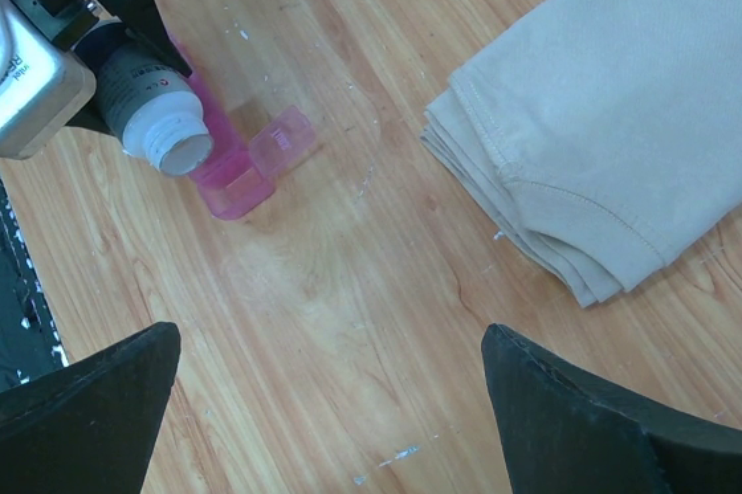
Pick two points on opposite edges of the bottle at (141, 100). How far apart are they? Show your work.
Real span ≈ 4.7 cm
Edges: (109, 126), (177, 73)
Apparent span = sqrt((177 - 109)^2 + (126 - 73)^2) = 86 px
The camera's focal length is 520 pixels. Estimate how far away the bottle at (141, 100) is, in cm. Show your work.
Depth = focal length * real span / apparent span = 520 * 4.7 / 86 = 28.4 cm
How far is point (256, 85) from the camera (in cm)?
34.4
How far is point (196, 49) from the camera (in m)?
0.358
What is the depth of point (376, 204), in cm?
31.4
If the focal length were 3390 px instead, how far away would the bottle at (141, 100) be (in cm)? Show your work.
Depth = focal length * real span / apparent span = 3390 * 4.7 / 86 = 185.3 cm
